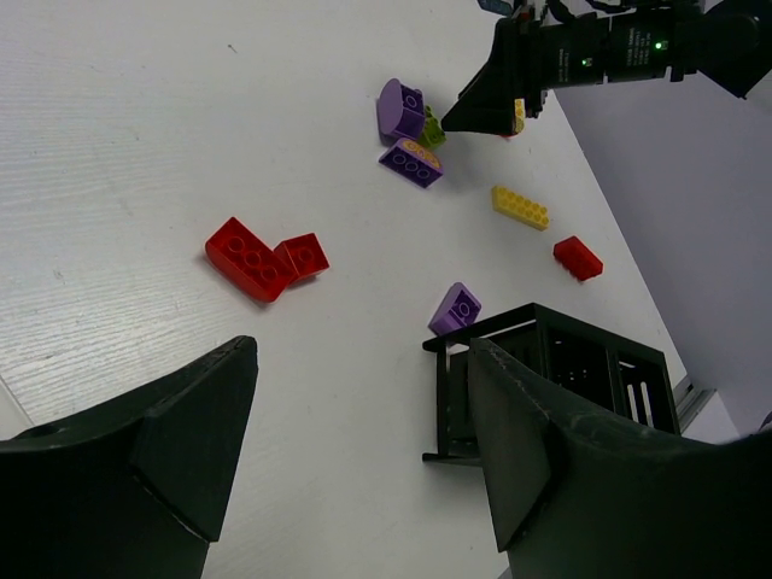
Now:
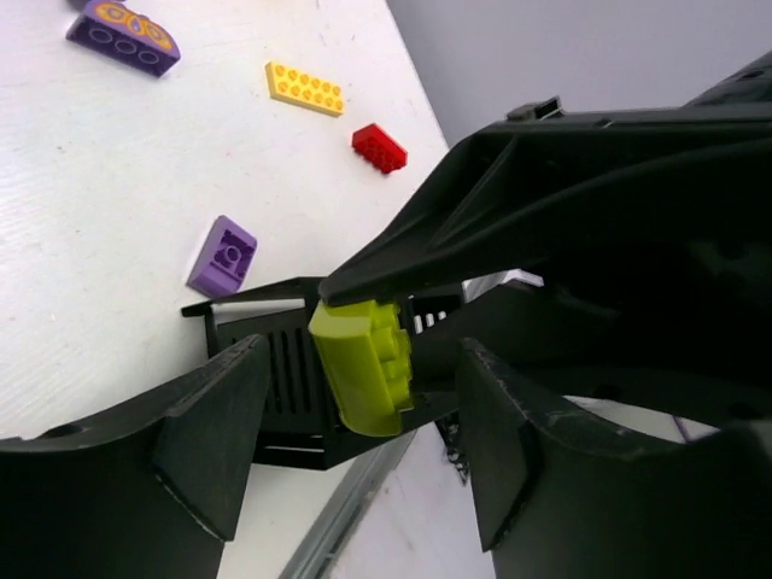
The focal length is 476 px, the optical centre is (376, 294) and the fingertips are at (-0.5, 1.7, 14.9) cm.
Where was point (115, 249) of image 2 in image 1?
[387, 290]
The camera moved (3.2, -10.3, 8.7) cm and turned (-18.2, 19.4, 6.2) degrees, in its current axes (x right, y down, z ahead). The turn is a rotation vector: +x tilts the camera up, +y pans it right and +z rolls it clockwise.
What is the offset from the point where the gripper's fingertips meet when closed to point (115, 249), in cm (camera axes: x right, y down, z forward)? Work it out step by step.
In image 1: (387, 290)
Lens distortion: small
Without the rotation = (387, 290) rotated by (18.2, -19.4, -6.2) degrees = (206, 135)
Shift in y = 135 - 249 = -114 px
Pixels from centre = 135 - 294 = -159 px
Depth = (focal length * move down - pixels from centre * move ahead) / shift = (476 * (-10.3) - (-159) * 8.7) / (-114) = (-4902.8 - (-1383.3)) / (-114) = -3519.5 / (-114) = 30.9 cm
Right of the camera: about -17.2 cm
Down from the camera: about -3.0 cm
From the fingertips = (right, down, depth) - fingertips = (-17.2, -3.0, 30.9) - (-0.5, 1.7, 14.9) = (-16.7, -4.7, 16.0) cm
Between the fingers? no
